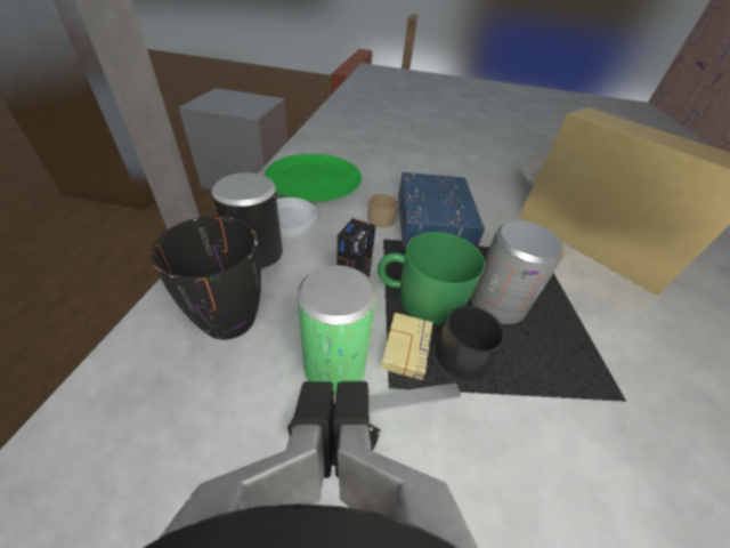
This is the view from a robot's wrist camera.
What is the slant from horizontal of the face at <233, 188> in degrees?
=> about 0°
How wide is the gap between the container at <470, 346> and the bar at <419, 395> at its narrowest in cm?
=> about 1.0 centimeters
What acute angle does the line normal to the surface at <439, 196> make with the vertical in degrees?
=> about 0°
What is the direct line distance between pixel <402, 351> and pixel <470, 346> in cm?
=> about 8.6 centimeters
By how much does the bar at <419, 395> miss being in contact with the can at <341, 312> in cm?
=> about 1.3 centimeters
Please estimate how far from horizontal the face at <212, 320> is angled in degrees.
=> about 81°
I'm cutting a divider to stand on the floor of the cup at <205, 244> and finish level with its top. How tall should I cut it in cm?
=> about 11.2 centimeters
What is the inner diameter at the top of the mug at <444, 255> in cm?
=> about 9.0 centimeters
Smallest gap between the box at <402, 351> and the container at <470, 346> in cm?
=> about 1.0 centimeters
